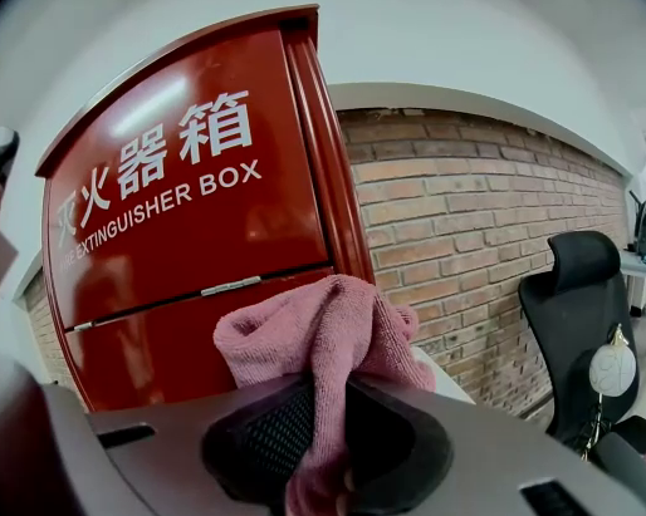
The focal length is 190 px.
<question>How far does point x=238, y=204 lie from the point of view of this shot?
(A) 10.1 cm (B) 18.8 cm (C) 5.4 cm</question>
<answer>(A)</answer>
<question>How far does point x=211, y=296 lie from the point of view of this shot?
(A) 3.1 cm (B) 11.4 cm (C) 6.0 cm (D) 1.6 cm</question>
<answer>(B)</answer>
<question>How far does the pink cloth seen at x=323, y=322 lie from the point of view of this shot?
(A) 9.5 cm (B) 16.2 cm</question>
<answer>(A)</answer>
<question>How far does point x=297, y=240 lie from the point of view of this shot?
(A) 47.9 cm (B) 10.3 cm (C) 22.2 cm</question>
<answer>(B)</answer>
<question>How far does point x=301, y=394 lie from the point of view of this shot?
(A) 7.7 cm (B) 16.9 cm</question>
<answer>(A)</answer>
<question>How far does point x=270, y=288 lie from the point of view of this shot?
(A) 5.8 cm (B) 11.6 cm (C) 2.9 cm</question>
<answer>(B)</answer>
